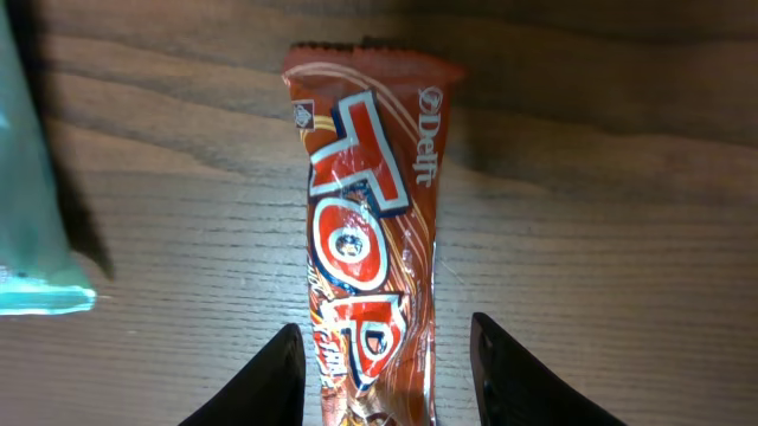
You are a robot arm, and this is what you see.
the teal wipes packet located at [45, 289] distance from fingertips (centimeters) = 11
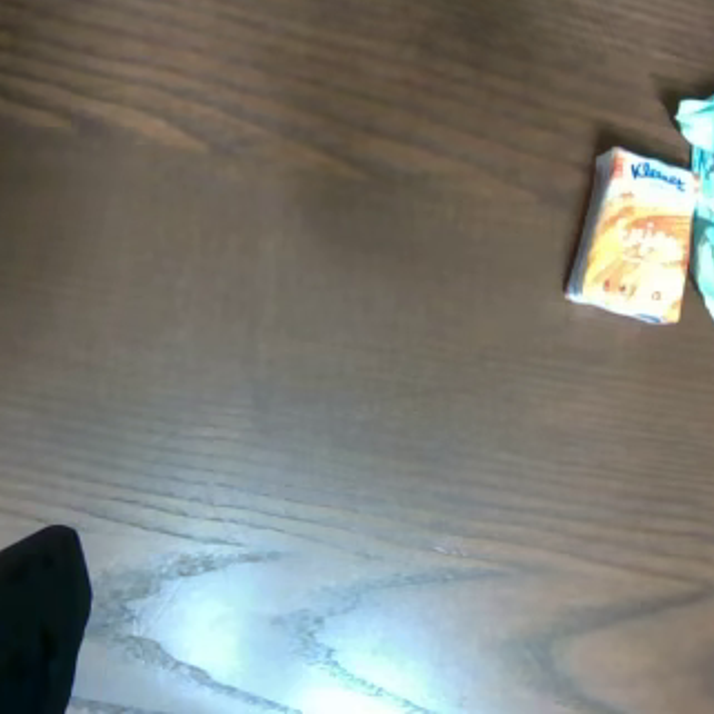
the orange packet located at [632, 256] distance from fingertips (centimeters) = 26
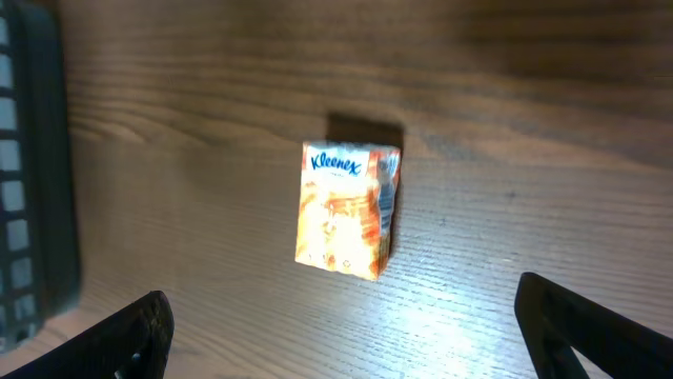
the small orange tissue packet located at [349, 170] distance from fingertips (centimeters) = 10
